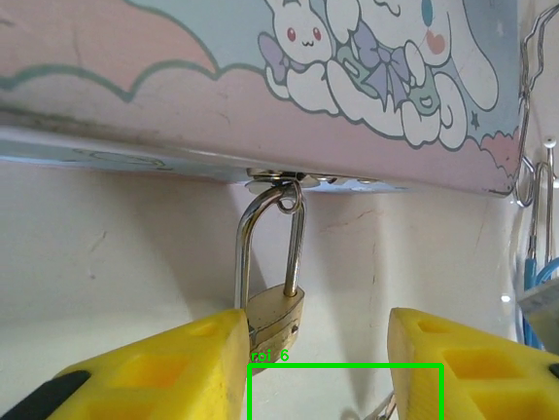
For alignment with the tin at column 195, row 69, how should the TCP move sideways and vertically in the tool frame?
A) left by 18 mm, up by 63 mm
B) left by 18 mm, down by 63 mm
A)
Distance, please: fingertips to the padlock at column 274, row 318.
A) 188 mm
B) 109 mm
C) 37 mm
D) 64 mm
C)
